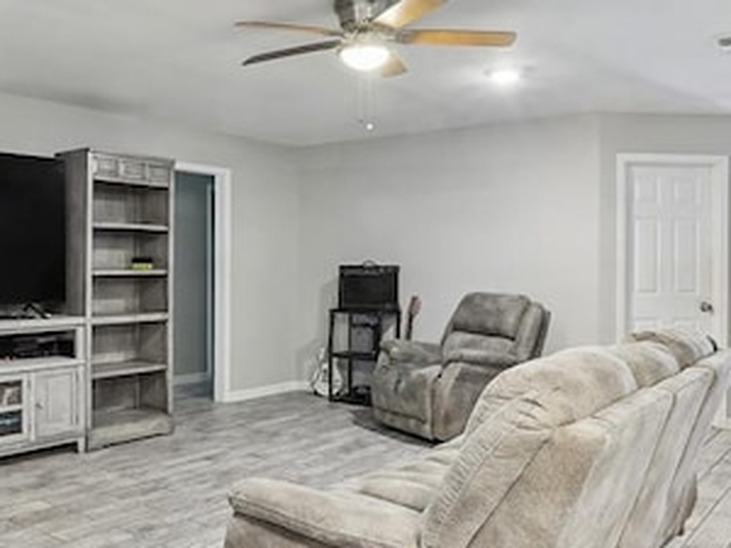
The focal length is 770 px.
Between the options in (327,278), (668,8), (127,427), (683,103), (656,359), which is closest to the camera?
(656,359)

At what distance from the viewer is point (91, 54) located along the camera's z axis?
420cm

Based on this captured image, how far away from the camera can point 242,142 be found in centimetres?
711

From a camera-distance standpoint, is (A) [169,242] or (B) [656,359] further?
(A) [169,242]

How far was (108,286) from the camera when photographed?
5753mm

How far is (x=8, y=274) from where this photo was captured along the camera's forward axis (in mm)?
4668

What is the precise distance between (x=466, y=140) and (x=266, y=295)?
2297 millimetres

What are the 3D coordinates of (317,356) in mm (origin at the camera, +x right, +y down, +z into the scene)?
(-498, 820, 7623)

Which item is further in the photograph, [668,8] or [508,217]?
[508,217]

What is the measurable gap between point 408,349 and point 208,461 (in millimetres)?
1885

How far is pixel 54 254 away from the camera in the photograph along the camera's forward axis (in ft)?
16.2

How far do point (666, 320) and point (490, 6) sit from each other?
3.57 meters

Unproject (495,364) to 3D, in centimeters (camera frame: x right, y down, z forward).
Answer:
(84, 62, 544)

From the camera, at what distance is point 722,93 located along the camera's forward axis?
574cm

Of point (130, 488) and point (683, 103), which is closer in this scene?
point (130, 488)

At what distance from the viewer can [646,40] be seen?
4388mm

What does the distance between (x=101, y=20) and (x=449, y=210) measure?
3909 millimetres

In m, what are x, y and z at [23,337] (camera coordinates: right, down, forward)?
(-2.24, 0.41, 4.75)

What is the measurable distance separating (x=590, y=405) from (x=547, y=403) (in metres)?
0.16

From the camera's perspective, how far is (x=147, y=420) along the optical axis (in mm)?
5318

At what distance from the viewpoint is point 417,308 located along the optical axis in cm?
705

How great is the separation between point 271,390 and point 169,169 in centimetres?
272

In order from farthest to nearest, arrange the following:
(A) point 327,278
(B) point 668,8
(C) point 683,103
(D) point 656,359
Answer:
(A) point 327,278, (C) point 683,103, (B) point 668,8, (D) point 656,359
